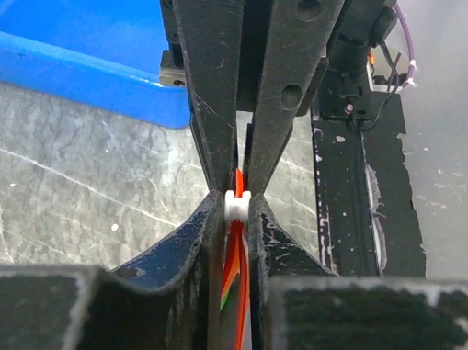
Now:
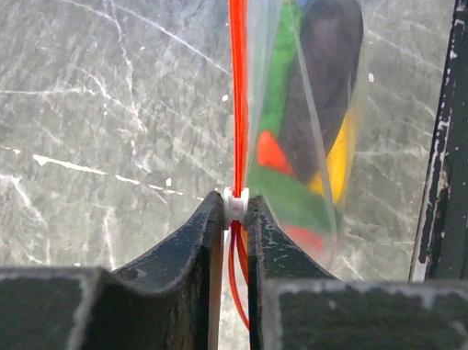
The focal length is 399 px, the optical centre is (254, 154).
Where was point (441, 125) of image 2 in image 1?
[322, 221]
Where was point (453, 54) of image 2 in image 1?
[318, 158]
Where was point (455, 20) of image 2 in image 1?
[314, 129]
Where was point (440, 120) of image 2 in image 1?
[321, 217]
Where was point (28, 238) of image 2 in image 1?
out of view
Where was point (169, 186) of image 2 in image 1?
hidden
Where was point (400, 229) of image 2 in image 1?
hidden
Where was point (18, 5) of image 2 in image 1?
out of view
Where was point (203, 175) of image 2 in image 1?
hidden
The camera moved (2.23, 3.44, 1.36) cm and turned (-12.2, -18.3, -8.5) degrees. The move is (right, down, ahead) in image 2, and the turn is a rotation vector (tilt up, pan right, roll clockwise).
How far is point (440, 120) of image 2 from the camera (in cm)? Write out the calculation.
Same point in image 1: (321, 217)
Lens distortion: small
Without the rotation = (321, 217) rotated by (12.2, 18.3, 8.5) degrees = (457, 154)
Disparity in y = 154 - 120 = 34 px
Pixels from centre = 154 - 154 = 0 px
Depth = (focal length · move down - pixels from centre · move ahead) / disparity = (399 · 3.44 - 0 · 1.36) / 34 = (1372.56 - 0) / 34 = 1372.56 / 34 = 40.4 cm
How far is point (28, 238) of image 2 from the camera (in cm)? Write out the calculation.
Same point in image 1: out of view, so can't triangulate
Estimated depth ≈ 43.3 cm
